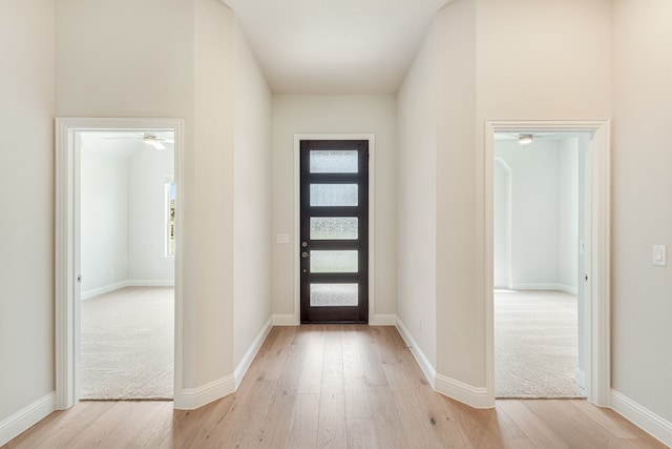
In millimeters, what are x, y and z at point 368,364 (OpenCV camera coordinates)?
(312, 1361, 3383)

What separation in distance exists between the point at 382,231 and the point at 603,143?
8.54 ft

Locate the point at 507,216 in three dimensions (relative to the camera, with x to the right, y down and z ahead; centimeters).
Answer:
(355, -17, 719)

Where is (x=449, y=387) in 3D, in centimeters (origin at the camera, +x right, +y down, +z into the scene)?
(90, 128, 274)

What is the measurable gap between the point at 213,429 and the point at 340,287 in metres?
2.65

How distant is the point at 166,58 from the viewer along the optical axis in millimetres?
2588

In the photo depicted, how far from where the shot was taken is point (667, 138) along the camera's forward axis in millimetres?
2201

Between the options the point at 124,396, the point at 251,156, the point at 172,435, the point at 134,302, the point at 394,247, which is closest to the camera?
the point at 172,435

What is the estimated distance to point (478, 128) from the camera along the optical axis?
2.61m

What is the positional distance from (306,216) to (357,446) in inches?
119

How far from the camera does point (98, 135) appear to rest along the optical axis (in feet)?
20.2

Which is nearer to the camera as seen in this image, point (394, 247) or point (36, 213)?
point (36, 213)

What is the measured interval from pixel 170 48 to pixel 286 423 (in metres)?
2.81

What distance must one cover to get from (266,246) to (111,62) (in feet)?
7.84

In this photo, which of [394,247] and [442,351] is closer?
[442,351]

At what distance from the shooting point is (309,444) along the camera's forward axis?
2.14m

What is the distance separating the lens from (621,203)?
254cm

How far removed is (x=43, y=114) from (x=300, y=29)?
2132 millimetres

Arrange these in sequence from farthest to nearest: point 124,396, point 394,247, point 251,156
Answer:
point 394,247 → point 251,156 → point 124,396

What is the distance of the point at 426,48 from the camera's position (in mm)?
3156

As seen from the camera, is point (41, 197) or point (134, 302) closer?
point (41, 197)

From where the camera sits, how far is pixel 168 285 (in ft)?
24.9

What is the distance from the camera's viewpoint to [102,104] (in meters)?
2.61
